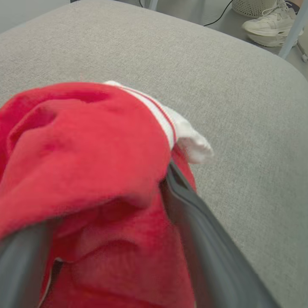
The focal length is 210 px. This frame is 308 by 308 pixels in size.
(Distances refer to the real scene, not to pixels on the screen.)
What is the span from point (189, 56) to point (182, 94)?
0.099m

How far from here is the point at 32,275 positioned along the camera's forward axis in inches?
2.20

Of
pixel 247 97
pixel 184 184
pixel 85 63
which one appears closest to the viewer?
pixel 184 184

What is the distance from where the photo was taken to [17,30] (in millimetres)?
280

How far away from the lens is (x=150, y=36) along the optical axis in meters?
0.343

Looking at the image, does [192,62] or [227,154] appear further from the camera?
[192,62]

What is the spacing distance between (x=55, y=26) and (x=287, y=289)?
0.421m

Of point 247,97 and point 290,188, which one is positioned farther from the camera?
point 247,97

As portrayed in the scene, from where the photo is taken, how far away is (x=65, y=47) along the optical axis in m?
0.273

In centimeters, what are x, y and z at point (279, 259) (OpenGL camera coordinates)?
(9.0, -7.7, -17.3)

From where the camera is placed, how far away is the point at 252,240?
0.174 metres

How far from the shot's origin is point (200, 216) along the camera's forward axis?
3.04 inches

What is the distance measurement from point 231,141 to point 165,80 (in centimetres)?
10.8

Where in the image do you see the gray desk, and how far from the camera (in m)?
[133,47], 0.310 m

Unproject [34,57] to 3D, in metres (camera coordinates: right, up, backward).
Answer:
(-0.156, 0.128, -0.244)

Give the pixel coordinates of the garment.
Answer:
(73,145)

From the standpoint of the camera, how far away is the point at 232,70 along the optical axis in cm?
32.3

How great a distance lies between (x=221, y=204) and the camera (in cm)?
18.5

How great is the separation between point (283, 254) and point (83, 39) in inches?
13.40
